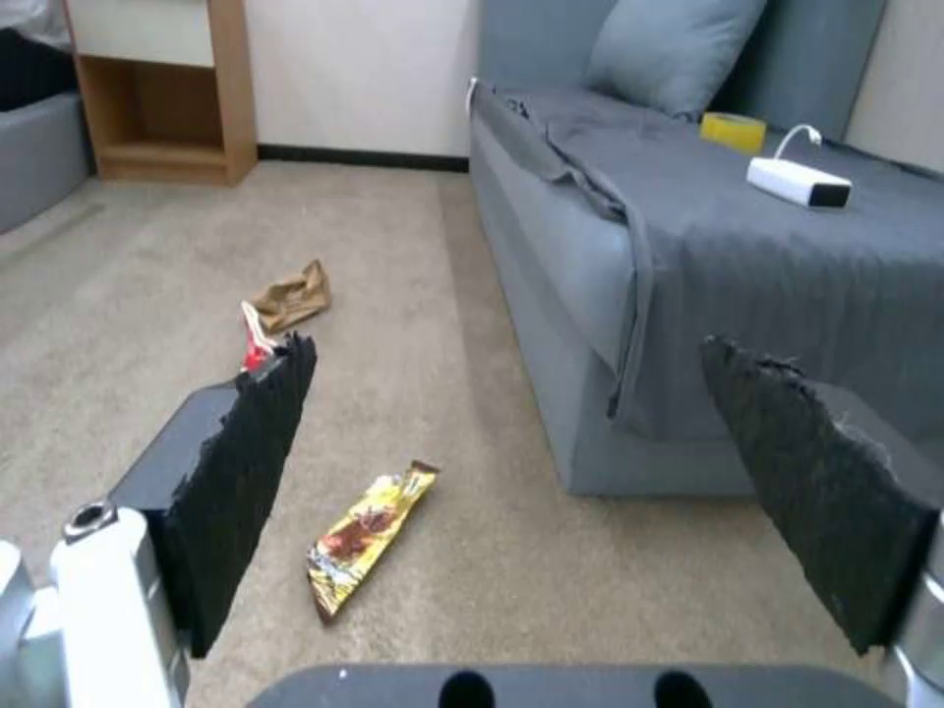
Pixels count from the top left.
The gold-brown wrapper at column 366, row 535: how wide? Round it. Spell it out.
seven centimetres

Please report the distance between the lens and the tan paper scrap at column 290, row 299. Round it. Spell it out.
ninety-six centimetres

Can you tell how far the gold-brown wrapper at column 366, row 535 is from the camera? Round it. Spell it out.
fifty-nine centimetres

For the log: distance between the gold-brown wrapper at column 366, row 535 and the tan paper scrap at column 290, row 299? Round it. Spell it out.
fifty centimetres

